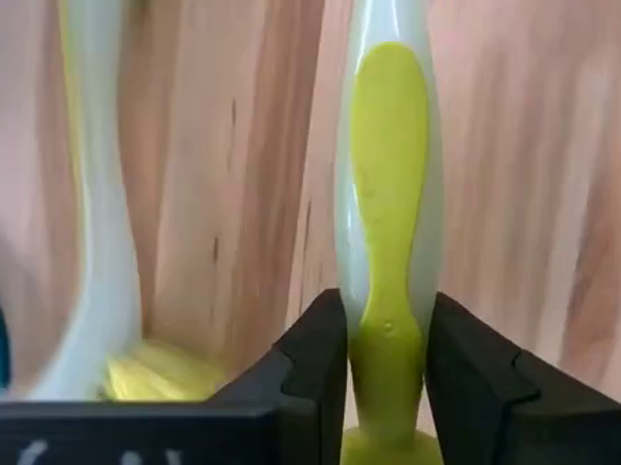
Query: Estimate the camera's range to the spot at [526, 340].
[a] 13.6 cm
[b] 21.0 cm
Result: a
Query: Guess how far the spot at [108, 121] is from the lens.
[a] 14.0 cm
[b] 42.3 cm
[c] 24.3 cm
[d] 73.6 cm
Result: a
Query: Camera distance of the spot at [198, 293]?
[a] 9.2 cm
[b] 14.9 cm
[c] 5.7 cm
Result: b
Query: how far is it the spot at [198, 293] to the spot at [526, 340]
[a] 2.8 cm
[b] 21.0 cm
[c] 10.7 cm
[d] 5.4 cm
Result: c
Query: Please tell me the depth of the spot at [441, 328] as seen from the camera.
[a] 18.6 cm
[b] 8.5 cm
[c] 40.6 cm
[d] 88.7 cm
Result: b
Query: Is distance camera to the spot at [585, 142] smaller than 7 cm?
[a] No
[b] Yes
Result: a
